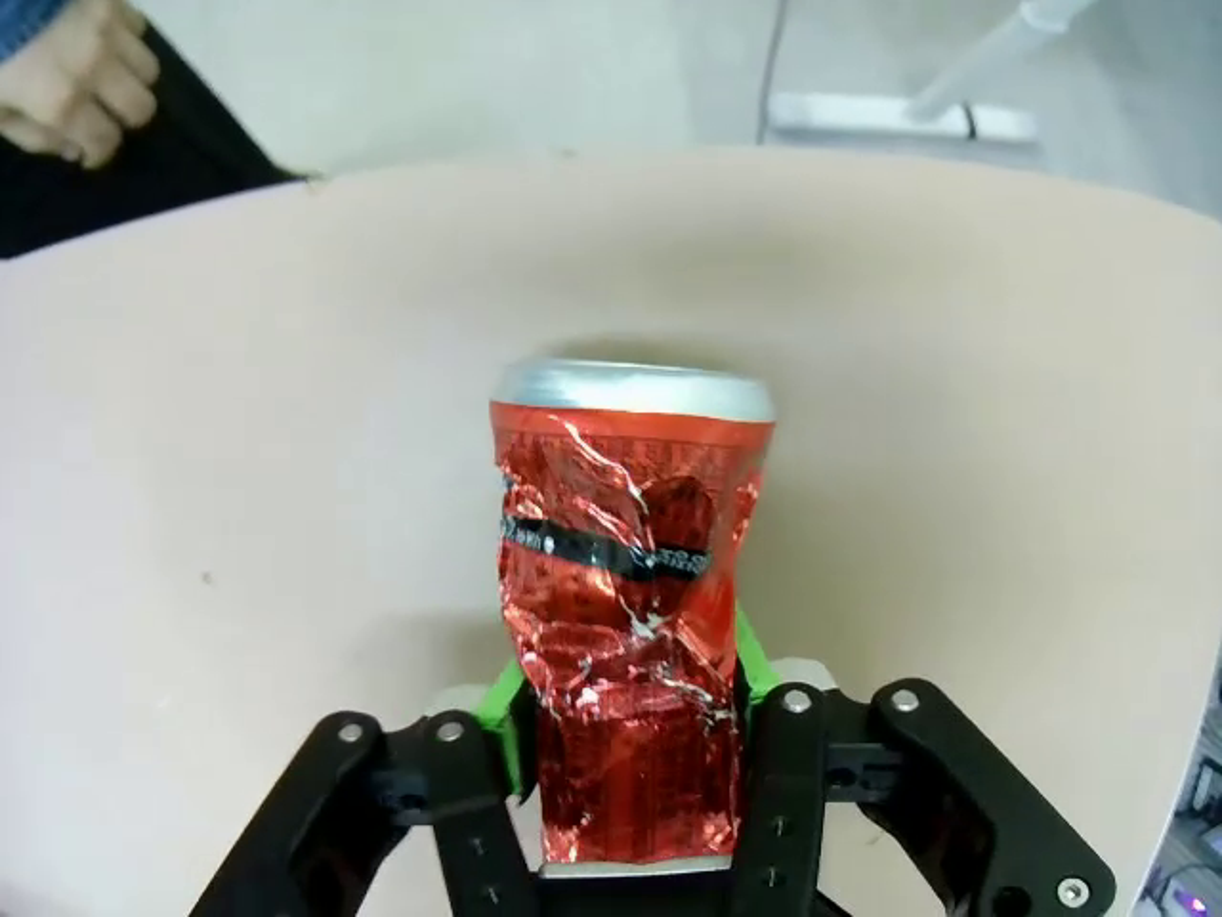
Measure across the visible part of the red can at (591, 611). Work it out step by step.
Actual span ≈ 3.9 cm
Edges: (502, 609), (733, 615)
Apparent span = √((733 - 502)² + (615 - 609)²) = 231 px
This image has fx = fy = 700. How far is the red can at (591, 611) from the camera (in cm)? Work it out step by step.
Depth = focal length · actual span / apparent span = 700 · 3.9 / 231 = 11.8 cm
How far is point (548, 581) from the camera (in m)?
0.111
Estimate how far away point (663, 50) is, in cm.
95.4
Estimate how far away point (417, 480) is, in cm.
15.6
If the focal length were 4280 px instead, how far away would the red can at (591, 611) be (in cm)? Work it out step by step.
Depth = focal length · actual span / apparent span = 4280 · 3.9 / 231 = 72.3 cm
